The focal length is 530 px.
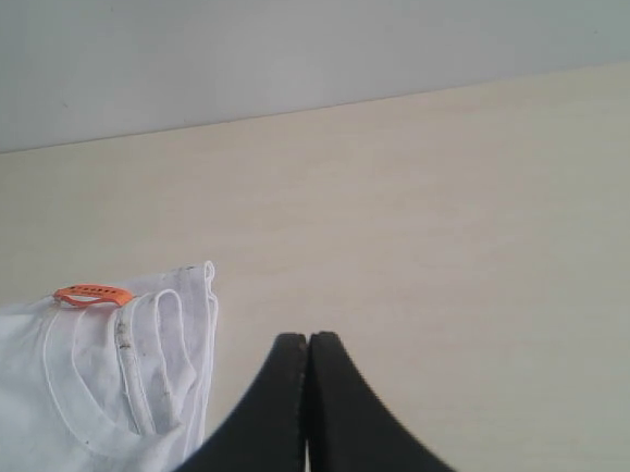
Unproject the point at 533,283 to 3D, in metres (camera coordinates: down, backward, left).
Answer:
(0.029, -0.334, -0.134)

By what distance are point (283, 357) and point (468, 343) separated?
23.4 centimetres

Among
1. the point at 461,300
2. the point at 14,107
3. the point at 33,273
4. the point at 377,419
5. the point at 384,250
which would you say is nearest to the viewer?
the point at 377,419

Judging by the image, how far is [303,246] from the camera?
39.5cm

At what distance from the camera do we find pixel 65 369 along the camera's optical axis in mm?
329

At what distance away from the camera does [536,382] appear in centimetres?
29.0

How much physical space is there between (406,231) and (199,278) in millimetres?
149

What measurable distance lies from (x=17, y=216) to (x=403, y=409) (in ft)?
1.29

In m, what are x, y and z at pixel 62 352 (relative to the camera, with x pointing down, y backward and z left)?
(0.073, -0.337, 0.158)

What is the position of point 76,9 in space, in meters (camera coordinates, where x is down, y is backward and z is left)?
(-0.194, -0.455, 0.204)

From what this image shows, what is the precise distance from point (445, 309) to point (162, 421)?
0.18 metres

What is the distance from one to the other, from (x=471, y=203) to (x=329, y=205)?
10.7 cm

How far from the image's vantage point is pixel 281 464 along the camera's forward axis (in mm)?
70

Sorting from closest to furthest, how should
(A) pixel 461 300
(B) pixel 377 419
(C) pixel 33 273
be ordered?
(B) pixel 377 419
(A) pixel 461 300
(C) pixel 33 273

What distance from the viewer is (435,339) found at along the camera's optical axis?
319mm

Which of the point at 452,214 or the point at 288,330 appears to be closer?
the point at 288,330

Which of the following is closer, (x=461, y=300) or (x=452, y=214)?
(x=461, y=300)

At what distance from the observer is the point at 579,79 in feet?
1.55

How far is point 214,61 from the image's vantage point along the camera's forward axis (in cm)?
48.9

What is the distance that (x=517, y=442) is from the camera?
271mm

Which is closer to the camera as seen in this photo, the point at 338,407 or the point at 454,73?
the point at 338,407

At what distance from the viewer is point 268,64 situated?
48.9 centimetres

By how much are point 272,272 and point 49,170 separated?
0.983ft
